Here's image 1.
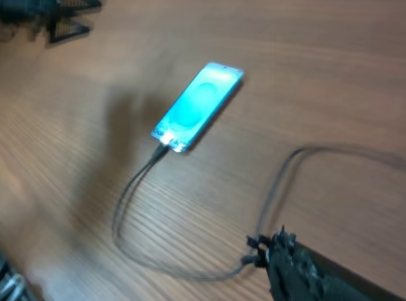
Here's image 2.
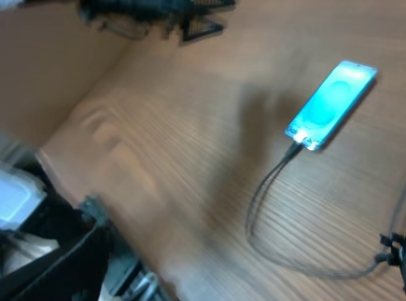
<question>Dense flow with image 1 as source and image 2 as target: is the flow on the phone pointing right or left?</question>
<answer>Right</answer>
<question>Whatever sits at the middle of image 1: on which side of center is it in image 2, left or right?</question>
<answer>Right</answer>
